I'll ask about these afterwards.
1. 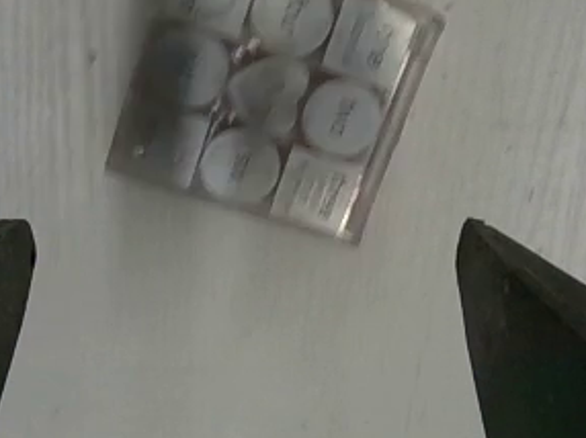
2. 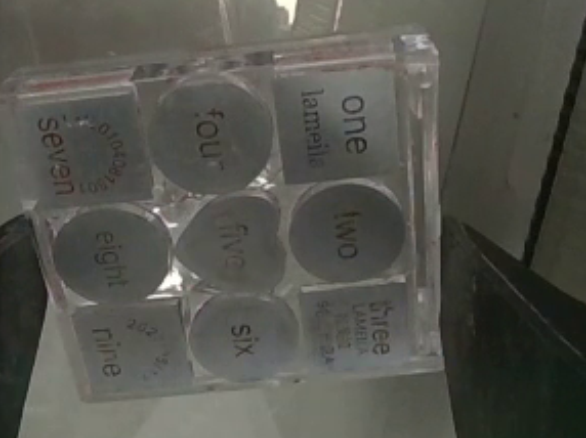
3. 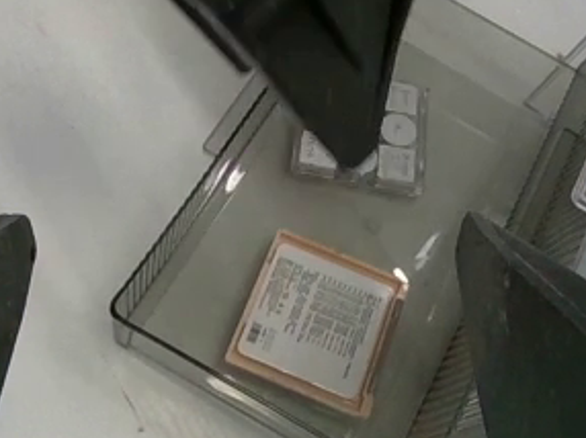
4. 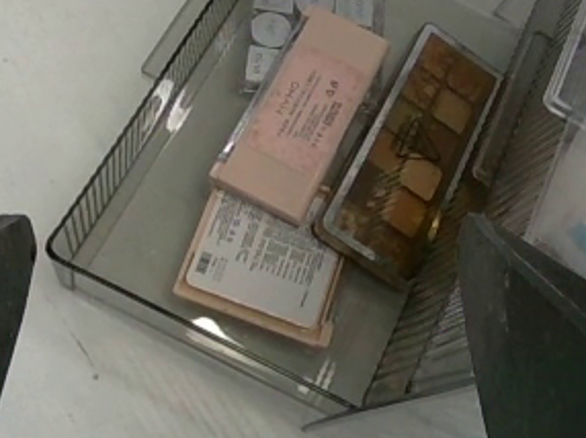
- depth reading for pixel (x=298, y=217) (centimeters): 35.3
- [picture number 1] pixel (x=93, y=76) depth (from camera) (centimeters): 20.8
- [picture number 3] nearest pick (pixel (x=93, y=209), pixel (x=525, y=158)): pixel (x=93, y=209)
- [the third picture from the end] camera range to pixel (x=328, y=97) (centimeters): 12.6
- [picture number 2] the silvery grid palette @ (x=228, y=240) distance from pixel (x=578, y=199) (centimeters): 8.1
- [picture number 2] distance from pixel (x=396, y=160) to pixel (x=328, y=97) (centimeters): 1.6
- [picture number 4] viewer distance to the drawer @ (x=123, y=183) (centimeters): 36.5
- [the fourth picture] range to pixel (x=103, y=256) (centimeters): 35.3
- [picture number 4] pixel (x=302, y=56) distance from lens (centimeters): 37.4
